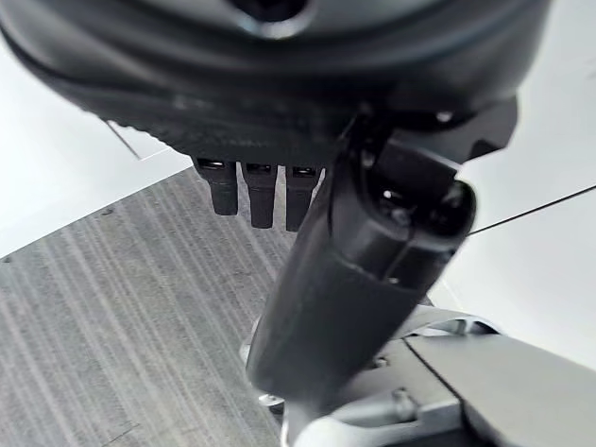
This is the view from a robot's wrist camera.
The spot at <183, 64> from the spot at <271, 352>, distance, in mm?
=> I'd say 68 millimetres.
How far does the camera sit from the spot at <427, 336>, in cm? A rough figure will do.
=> It's roughly 11 centimetres from the lens.
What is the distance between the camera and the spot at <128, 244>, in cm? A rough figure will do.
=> Roughly 61 centimetres.
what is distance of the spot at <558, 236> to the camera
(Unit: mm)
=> I'd say 304 millimetres.
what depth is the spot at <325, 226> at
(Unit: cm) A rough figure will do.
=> It's roughly 6 centimetres from the lens.
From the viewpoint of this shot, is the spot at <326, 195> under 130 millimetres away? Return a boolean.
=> true
